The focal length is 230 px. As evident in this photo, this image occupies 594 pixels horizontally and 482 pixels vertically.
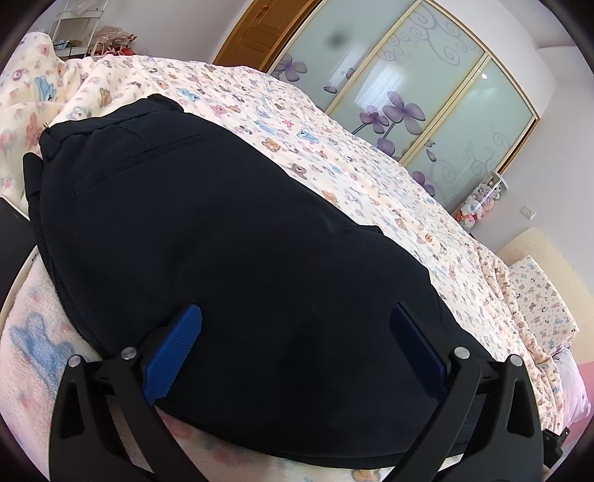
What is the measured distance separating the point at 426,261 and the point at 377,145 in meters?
1.871

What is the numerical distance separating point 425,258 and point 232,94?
537 millimetres

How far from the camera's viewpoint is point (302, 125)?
1.882ft

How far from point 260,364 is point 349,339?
6.5 cm

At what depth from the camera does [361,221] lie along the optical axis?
343 mm

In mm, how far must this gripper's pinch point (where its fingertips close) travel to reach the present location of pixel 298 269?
31

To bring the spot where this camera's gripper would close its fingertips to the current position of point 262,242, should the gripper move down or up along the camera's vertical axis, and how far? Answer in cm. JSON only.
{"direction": "up", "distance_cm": 3.5}

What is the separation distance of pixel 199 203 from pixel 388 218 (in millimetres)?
388

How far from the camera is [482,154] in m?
1.603

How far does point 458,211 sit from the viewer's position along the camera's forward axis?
6.002 ft

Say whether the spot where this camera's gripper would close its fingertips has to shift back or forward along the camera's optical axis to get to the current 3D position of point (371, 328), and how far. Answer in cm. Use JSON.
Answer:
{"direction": "forward", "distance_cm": 2.5}

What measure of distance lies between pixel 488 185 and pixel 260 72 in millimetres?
2143

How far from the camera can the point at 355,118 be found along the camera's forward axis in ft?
6.101

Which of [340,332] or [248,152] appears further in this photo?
[248,152]

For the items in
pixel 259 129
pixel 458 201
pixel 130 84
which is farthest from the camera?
pixel 458 201

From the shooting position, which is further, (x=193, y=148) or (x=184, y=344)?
(x=193, y=148)

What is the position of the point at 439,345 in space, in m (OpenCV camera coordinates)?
(0.055, 0.040, 0.069)

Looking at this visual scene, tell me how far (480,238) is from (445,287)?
72.00 inches

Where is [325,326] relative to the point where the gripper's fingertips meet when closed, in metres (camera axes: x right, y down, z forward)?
(0.019, 0.019, 0.010)

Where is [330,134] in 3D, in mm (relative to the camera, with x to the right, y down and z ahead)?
(112, -354, 685)

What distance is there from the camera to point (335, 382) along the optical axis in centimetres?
12.2

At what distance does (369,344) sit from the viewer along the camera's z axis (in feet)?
0.480

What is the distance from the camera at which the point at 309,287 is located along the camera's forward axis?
0.499ft

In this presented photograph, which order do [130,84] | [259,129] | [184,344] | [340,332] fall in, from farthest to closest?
1. [259,129]
2. [130,84]
3. [340,332]
4. [184,344]

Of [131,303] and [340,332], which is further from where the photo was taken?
[340,332]

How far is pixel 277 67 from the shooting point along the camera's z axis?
175.8cm

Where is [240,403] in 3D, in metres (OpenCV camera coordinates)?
(-0.028, 0.081, 0.092)
